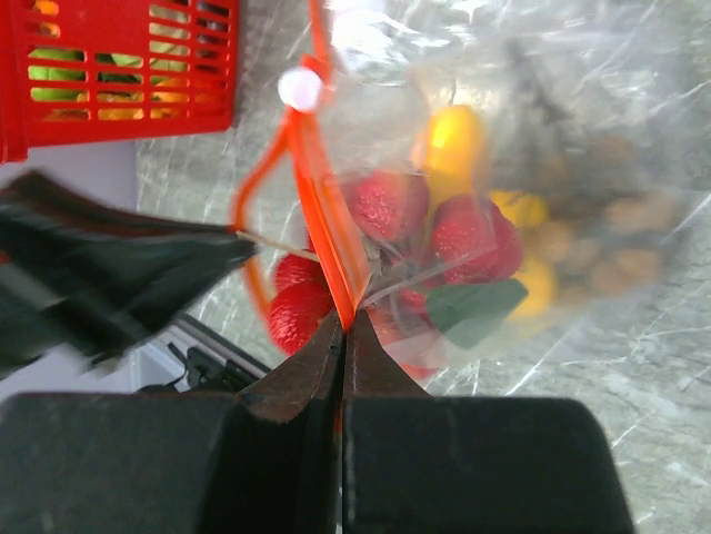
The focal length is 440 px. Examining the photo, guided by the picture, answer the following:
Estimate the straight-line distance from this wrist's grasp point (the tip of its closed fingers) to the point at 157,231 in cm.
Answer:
14.2

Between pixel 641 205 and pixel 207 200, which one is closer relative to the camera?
pixel 641 205

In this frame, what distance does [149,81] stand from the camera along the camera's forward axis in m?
0.405

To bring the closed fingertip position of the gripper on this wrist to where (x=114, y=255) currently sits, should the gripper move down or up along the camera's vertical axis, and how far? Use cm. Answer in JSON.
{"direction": "up", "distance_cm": 2.3}

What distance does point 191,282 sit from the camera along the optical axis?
251 mm

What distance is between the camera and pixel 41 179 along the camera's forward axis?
0.223 m

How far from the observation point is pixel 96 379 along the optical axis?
768mm

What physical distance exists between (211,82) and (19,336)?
34.1 centimetres

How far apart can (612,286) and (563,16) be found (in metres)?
0.189

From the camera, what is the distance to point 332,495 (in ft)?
0.257

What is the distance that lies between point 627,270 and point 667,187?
60 millimetres

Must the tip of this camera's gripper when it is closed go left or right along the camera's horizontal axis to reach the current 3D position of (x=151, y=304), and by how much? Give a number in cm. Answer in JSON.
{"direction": "left", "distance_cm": 11.4}

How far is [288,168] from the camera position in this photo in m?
0.475

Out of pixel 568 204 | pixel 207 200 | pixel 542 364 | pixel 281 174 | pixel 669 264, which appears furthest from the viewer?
pixel 207 200

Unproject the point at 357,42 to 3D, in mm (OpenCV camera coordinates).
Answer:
(-6, -201, 393)

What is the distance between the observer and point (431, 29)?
1.150 feet

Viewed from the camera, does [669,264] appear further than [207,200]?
No

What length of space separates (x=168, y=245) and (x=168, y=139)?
43.2 centimetres

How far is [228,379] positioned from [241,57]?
41.6 cm

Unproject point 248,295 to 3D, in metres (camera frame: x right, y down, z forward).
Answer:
(-0.148, 0.039, 0.560)

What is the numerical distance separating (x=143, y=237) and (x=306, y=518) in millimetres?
200

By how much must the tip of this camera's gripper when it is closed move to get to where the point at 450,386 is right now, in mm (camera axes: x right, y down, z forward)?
(86, 94, 254)

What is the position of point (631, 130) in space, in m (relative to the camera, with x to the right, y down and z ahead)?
(0.176, -0.088, 0.283)

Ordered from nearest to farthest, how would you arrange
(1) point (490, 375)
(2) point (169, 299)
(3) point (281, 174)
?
(2) point (169, 299)
(1) point (490, 375)
(3) point (281, 174)

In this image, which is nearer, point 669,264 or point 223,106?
point 669,264

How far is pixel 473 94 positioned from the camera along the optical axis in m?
0.340

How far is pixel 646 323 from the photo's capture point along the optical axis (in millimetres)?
299
